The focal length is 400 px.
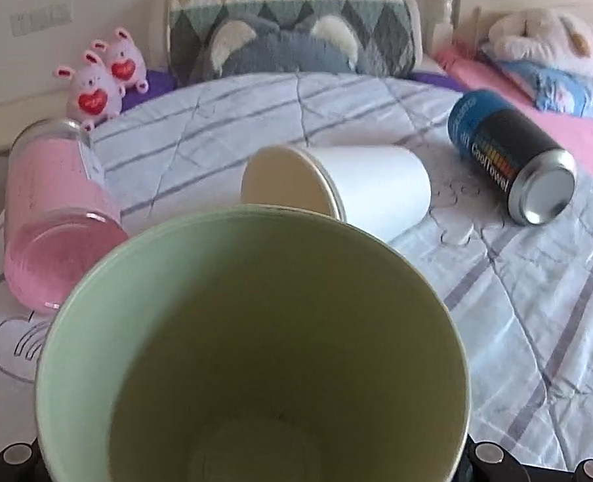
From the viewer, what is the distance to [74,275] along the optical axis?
0.180m

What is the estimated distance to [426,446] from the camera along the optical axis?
72 millimetres

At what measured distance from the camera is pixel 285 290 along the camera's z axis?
9.8cm

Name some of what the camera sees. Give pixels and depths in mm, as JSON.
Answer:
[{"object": "striped quilt", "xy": [555, 333], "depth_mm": 185}]

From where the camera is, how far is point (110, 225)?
0.577 ft

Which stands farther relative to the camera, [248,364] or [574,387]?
[574,387]

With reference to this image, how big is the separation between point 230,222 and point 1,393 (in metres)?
0.159

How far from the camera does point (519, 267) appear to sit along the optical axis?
0.224 m

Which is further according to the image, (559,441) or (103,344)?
(559,441)

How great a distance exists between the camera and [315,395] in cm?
11.5

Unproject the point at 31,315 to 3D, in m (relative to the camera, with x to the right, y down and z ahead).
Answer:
(-0.143, 0.039, 0.182)

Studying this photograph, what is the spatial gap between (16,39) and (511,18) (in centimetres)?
167.7

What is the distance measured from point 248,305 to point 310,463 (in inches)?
2.43

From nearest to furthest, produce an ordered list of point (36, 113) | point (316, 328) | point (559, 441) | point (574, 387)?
point (316, 328) → point (559, 441) → point (574, 387) → point (36, 113)

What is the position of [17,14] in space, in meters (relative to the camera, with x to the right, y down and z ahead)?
(-0.951, -0.835, 1.011)

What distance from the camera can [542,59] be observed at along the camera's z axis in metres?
0.909

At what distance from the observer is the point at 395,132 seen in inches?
14.03

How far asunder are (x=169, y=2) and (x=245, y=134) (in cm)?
87.2
